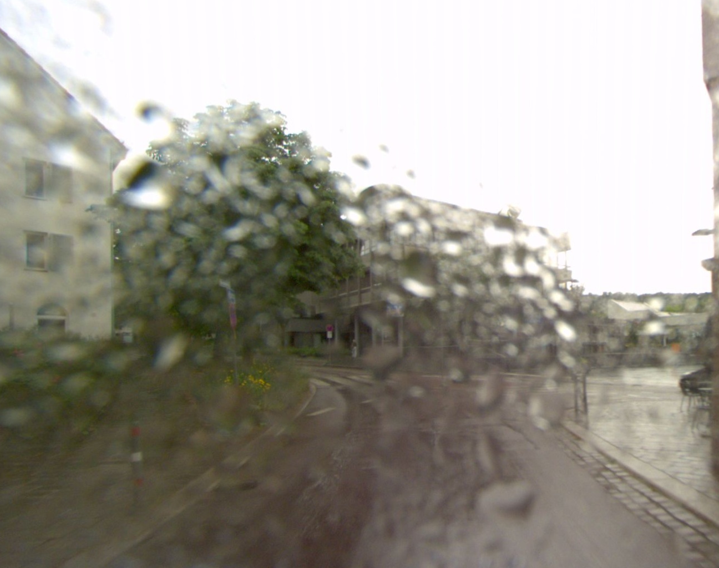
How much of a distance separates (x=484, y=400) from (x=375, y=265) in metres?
31.0

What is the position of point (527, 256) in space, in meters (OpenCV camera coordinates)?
(17.96, -3.17, 52.32)

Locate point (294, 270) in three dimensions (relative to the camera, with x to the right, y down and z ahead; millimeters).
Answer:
(-1726, -359, 16771)

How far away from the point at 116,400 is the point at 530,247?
44.4 metres

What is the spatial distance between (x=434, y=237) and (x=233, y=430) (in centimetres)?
4010

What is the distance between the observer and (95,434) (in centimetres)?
1093

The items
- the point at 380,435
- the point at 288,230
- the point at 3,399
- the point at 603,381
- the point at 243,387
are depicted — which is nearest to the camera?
the point at 3,399

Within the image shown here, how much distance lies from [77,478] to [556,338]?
43649 mm

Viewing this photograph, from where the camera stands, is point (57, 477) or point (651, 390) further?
point (651, 390)

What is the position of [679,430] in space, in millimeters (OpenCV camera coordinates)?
(5989, 2710, 8130)

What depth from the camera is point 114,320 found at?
27464mm

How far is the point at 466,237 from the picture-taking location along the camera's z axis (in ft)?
159

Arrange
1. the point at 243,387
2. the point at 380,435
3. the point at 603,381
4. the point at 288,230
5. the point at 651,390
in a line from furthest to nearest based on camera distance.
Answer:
the point at 603,381, the point at 651,390, the point at 288,230, the point at 243,387, the point at 380,435

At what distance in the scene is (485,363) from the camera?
34.1m

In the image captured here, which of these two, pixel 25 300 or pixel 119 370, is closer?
pixel 119 370

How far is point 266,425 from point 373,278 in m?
34.8

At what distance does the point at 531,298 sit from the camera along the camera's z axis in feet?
162

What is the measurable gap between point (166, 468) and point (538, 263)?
48934 mm

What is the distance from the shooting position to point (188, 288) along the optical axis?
1712 cm

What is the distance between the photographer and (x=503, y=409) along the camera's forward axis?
43.9ft

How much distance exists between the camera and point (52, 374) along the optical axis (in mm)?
10611

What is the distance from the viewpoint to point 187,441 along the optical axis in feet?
33.2

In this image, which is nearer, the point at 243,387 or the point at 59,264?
the point at 243,387
